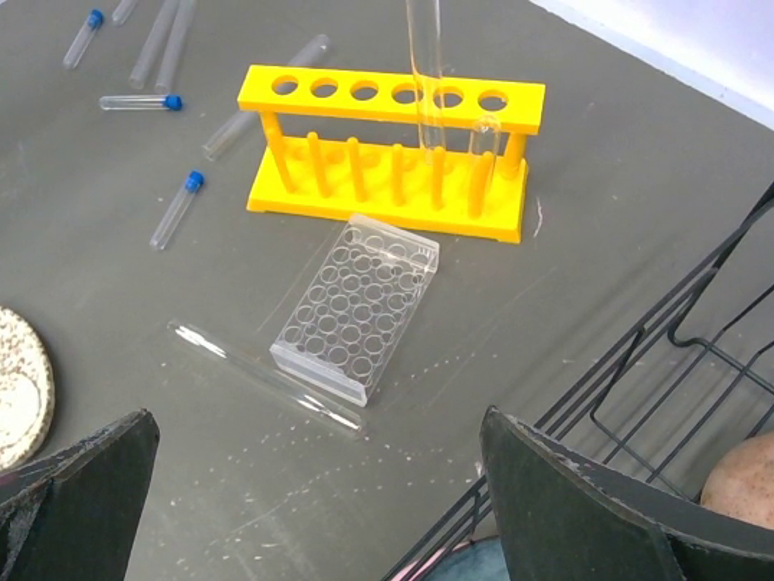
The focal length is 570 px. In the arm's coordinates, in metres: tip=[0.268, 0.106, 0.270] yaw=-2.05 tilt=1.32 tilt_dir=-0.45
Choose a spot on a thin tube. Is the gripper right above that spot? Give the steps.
Thin tube: at (285, 387)
Spot straight below the gripper: (362, 544)
Gap right in the image ≈ -0.058 m
Gap up in the image ≈ 0.115 m
Image right, in the arm's axes = (cos(yaw), sin(yaw)) = (cos(-2.05), sin(-2.05)) = (-0.461, -0.887)
Image up, in the arm's axes = (-sin(yaw), cos(yaw)) = (0.887, -0.461)
Move = gap right × image right + gap up × image up = -0.058 × (-0.461, -0.887) + 0.115 × (0.887, -0.461) = (0.129, -0.002) m
Target = tip + move = (0.268, 0.106) + (0.129, -0.002) = (0.397, 0.104) m
Length of the move = √(0.129² + (-0.002)²) = 0.129 m
Lined up (within 0.02 m)? 0.129 ≥ 0.02, so no
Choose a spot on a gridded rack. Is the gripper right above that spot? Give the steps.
Gridded rack: at (675, 394)
Spot straight below the gripper: (362, 544)
Gap right in the image ≈ 0.223 m
Gap up in the image ≈ 0.098 m
Image right, in the arm's axes = (cos(yaw), sin(yaw)) = (cos(-2.05), sin(-2.05)) = (-0.461, -0.887)
Image up, in the arm's axes = (-sin(yaw), cos(yaw)) = (0.887, -0.461)
Move = gap right × image right + gap up × image up = 0.223 × (-0.461, -0.887) + 0.098 × (0.887, -0.461) = (-0.016, -0.243) m
Target = tip + move = (0.268, 0.106) + (-0.016, -0.243) = (0.252, -0.137) m
Length of the move = √((-0.016)² + (-0.243)²) = 0.244 m
Lined up (within 0.02 m)? 0.244 ≥ 0.02, so no
